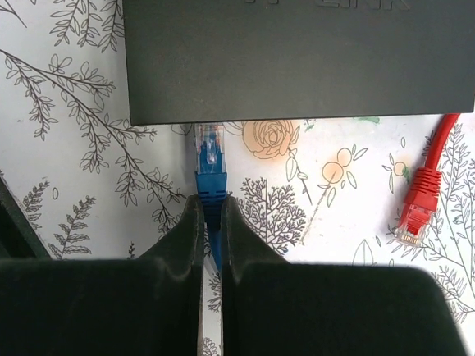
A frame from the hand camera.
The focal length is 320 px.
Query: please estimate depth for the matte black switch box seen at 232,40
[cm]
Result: Roughly 12.1 cm from the viewpoint.
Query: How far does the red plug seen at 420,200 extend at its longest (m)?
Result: About 0.042 m, I think.
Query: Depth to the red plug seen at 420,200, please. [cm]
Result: Roughly 17.0 cm.
